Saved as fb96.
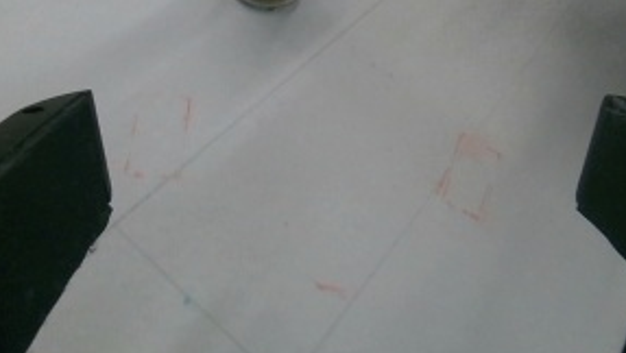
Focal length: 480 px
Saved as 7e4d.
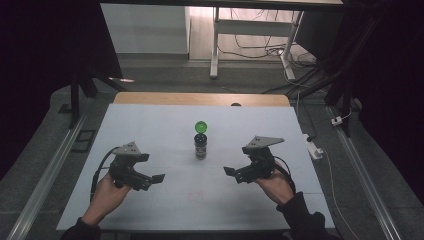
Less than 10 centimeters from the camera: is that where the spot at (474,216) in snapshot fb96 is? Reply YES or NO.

NO.

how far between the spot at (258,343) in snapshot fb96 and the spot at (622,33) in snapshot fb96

31.9 centimeters.

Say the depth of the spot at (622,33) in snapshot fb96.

32.2 centimeters.

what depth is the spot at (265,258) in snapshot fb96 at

19.7 centimeters.

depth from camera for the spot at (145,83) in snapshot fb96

22.0 centimeters.

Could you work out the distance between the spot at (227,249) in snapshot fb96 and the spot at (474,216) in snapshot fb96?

11.8 centimeters.

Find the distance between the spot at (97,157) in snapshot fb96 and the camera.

8.5 centimeters.

